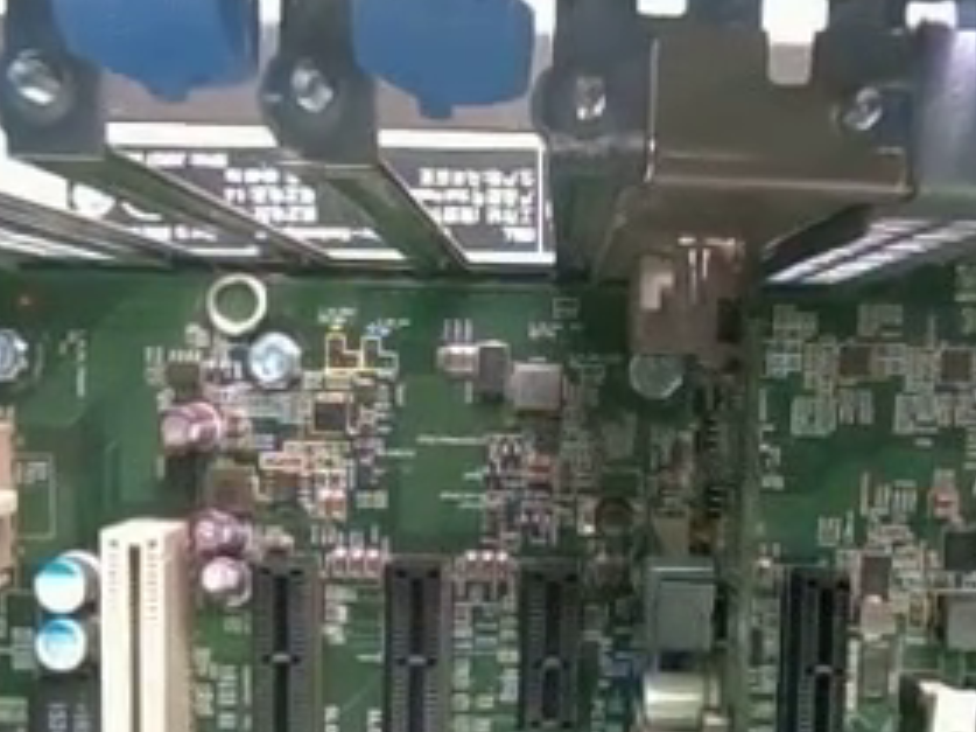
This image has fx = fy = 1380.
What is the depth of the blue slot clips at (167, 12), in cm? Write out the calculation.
True size ≈ 1.3 cm
Endpoints: (54, 12), (257, 12)
Size in the image = 257 - 54 = 203 px
Distance from the camera = focal length · true size / size in the image = 1380 · 1.3 / 203 = 8.8 cm
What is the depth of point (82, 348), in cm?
20.9
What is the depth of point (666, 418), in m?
0.213
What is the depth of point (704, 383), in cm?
21.3
